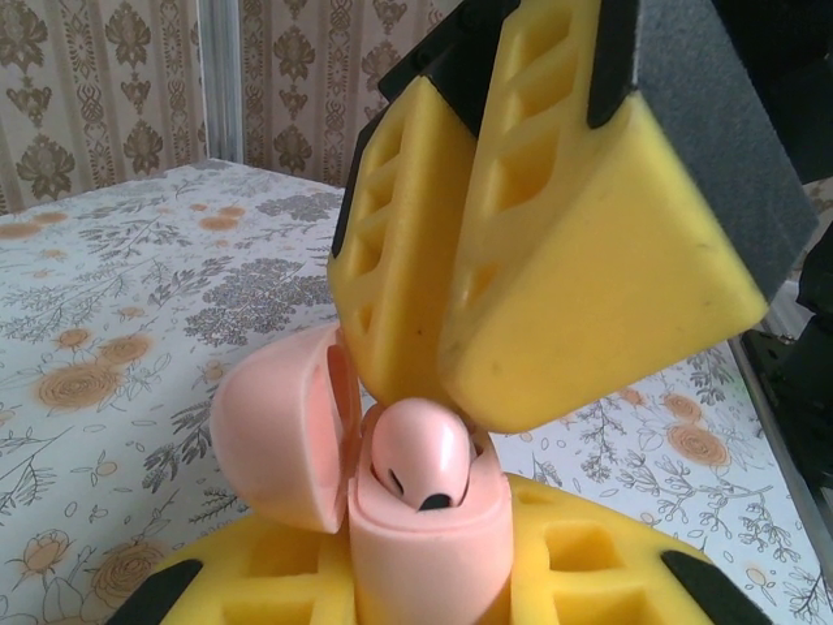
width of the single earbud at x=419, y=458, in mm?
13 mm
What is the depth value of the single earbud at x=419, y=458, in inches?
2 in
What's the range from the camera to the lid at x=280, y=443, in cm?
5 cm
